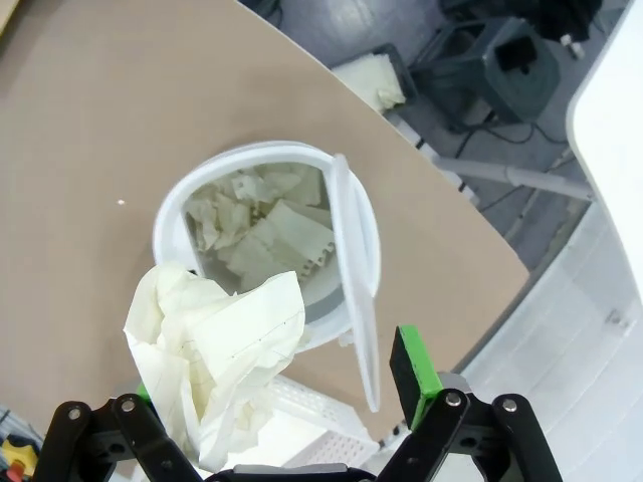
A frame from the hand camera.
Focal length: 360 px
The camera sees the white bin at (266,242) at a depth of 293 mm.
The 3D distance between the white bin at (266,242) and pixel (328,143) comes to 111 mm.
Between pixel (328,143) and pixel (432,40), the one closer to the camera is pixel (328,143).
